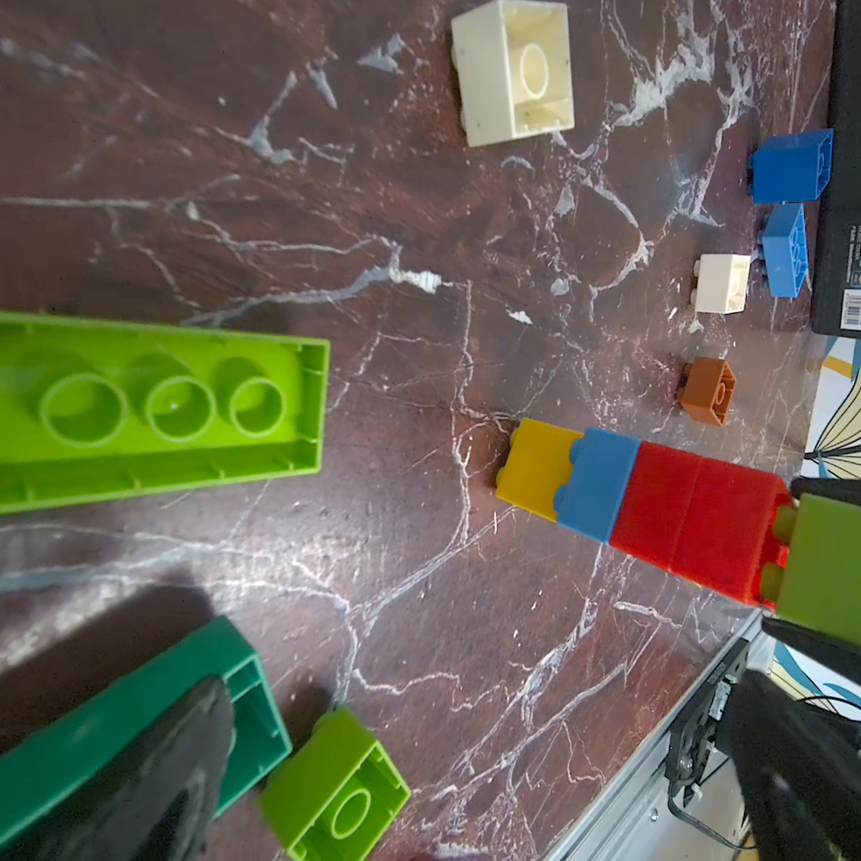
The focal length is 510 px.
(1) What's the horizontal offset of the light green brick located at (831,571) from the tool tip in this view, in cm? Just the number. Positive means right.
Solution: 8.8
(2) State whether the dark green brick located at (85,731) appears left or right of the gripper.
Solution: left
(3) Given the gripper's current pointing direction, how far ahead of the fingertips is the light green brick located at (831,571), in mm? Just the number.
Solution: 34
